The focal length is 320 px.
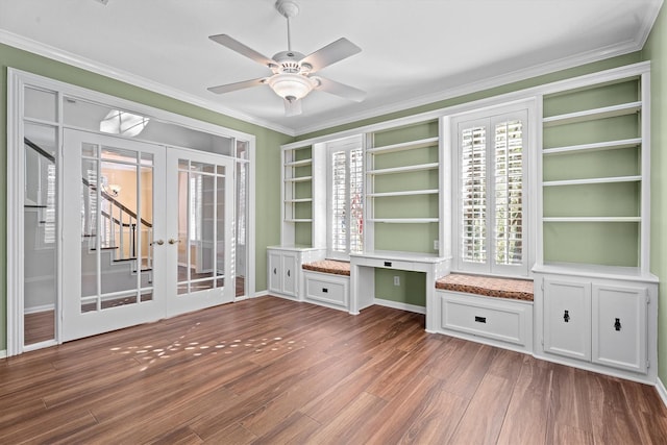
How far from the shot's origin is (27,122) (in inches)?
115

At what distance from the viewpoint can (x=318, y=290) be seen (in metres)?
4.64

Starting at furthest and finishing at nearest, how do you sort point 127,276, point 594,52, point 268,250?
point 268,250
point 127,276
point 594,52

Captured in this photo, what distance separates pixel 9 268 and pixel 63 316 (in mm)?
646

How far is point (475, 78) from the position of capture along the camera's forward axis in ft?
11.9

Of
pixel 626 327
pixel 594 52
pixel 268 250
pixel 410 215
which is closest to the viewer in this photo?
pixel 626 327

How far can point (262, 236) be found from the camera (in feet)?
17.0

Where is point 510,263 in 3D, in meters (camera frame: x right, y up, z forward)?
(1.93, -0.44, 3.53)

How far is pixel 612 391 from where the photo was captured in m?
2.32

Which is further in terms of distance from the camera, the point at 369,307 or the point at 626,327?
the point at 369,307

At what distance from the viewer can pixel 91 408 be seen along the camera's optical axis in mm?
2104

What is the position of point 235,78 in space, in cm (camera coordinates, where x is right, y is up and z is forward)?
(-111, 162, 363)

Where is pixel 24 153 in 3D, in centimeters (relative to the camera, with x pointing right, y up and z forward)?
(-278, 62, 291)

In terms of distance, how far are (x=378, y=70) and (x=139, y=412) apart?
141 inches

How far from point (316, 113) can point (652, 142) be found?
3713 millimetres

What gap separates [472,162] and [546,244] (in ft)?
3.89

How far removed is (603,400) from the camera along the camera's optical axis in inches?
86.8

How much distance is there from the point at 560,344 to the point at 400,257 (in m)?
1.69

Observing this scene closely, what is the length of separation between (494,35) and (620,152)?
61.3 inches

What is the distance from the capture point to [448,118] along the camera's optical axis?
3854mm

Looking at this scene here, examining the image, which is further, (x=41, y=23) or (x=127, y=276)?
(x=127, y=276)

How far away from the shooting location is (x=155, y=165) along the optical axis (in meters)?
3.85

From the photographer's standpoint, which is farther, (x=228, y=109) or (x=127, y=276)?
(x=228, y=109)
